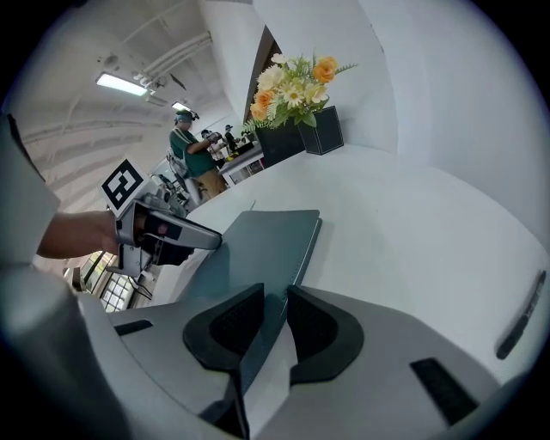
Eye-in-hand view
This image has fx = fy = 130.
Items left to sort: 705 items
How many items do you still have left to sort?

705 items

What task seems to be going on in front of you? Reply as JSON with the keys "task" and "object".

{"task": "gripping or handling a flat object at the table with two grippers", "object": "flat grey-green item like a book or folder"}

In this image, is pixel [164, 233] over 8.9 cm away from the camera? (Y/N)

Y.

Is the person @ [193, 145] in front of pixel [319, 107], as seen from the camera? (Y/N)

N.

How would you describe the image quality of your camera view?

It is a wide fisheye view with dark corners, strong curved distortion and a slightly soft look.

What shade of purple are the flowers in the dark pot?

They aren't purple; they're orange, yellow and white.

